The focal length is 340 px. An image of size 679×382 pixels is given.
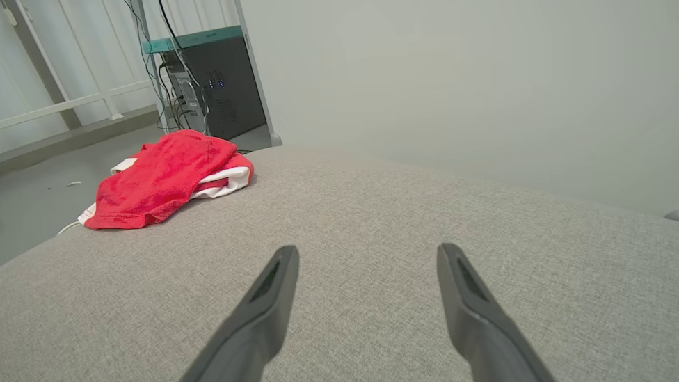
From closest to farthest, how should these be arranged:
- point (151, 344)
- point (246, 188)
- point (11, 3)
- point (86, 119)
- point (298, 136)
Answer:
point (151, 344), point (246, 188), point (298, 136), point (11, 3), point (86, 119)

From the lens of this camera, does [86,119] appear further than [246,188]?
Yes

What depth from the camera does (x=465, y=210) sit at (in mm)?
310

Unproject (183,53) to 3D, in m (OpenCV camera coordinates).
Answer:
(-0.678, -0.594, 1.581)

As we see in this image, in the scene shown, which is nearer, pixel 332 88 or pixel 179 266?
pixel 179 266

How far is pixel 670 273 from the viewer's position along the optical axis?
0.669 ft

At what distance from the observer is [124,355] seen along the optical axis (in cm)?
22.1

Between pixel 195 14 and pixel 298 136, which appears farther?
pixel 195 14

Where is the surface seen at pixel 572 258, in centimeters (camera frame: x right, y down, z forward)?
(16.5, 4.7, 22.9)

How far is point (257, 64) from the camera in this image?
0.997 metres

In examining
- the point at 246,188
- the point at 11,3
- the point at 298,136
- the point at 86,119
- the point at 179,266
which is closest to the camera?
the point at 179,266

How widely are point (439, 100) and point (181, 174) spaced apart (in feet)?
1.595

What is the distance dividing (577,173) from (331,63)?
22.07 inches

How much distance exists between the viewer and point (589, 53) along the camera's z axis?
484mm

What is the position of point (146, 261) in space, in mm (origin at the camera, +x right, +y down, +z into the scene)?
(-175, 64, 314)

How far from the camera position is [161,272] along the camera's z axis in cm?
29.3

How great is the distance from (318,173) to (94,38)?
236.5 cm

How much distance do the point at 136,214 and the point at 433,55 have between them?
1.800 feet

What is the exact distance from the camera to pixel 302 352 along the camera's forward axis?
0.194 m

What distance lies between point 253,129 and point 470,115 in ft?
4.959

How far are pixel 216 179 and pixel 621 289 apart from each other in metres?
0.392

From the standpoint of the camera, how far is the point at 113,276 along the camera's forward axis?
304mm

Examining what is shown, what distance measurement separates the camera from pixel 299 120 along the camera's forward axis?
986mm
